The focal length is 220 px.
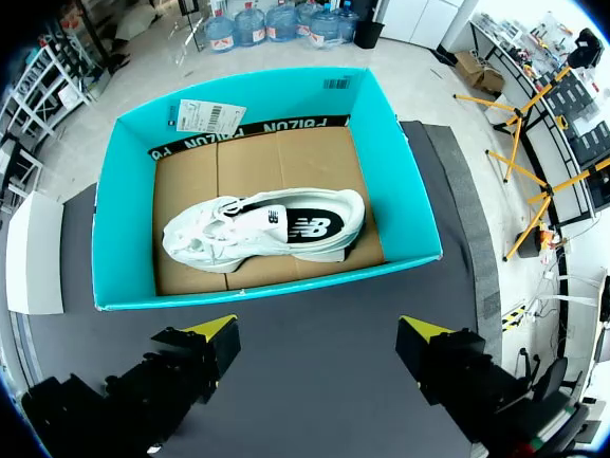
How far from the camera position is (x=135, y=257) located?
0.268 meters

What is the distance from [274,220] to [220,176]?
175 mm

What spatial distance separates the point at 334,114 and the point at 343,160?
0.285 feet

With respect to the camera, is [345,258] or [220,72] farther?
[220,72]

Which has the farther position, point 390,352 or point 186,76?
point 186,76

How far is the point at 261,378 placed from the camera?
11.56 inches

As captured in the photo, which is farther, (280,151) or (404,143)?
(280,151)

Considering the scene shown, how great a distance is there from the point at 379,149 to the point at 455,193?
233 millimetres

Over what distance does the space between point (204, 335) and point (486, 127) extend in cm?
251.1

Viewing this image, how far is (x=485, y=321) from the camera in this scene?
32.4 centimetres

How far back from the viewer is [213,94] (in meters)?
0.262

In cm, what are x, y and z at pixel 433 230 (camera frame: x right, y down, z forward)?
(13.2, 0.0, 20.1)

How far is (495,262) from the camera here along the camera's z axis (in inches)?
14.03

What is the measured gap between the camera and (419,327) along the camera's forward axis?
84mm

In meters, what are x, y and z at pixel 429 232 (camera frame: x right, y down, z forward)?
(0.132, 0.002, 0.209)

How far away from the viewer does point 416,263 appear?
0.191 m

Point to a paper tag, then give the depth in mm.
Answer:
[206,115], 301 mm

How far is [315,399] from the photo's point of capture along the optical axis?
287 mm
